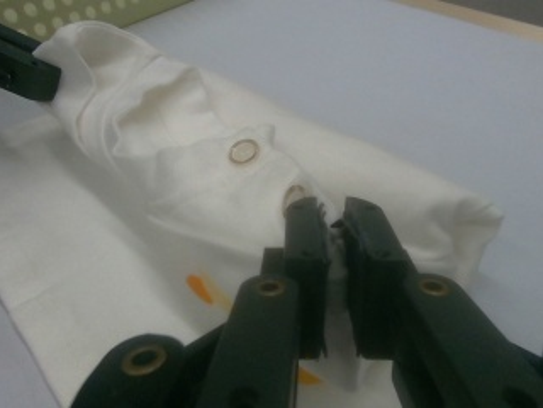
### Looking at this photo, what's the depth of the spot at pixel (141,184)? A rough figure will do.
7 inches

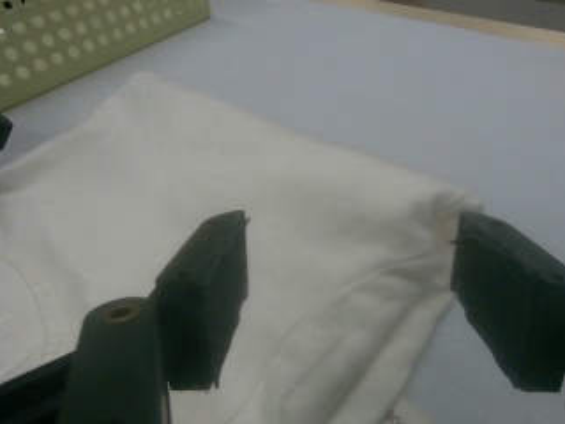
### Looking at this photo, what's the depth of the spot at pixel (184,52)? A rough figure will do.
15 inches

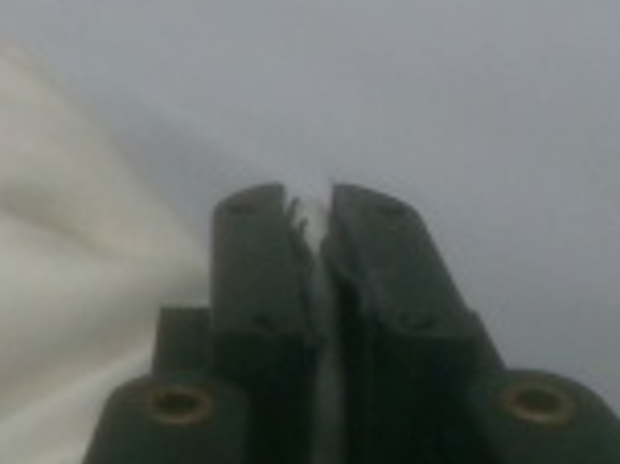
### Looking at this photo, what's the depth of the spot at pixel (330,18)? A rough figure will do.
8 inches

